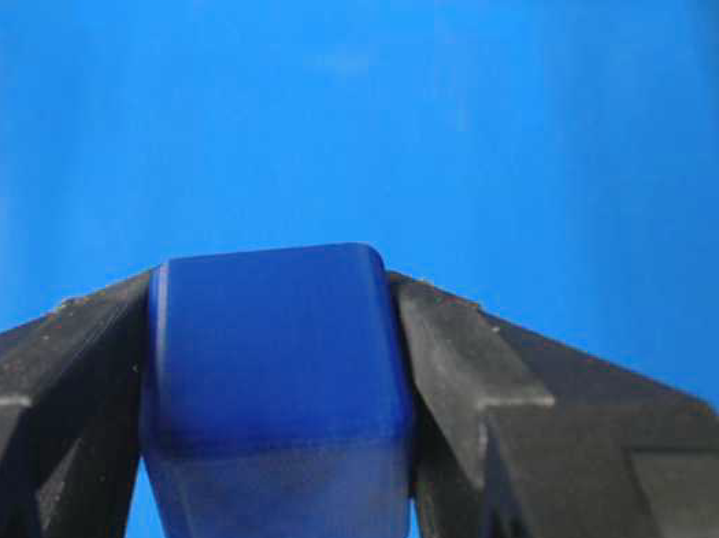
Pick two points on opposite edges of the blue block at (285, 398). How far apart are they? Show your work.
Real size ≈ 4.0 cm
Edges: (141, 398), (411, 398)
Size in the image = 411 - 141 = 270 px
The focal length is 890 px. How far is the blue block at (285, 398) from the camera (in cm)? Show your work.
Distance from the camera = focal length × real size / size in the image = 890 × 4.0 / 270 = 13.2 cm
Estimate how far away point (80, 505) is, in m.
0.119
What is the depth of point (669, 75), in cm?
46.1
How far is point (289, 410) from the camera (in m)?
0.129
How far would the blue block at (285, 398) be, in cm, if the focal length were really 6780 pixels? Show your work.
Distance from the camera = focal length × real size / size in the image = 6780 × 4.0 / 270 = 100.4 cm
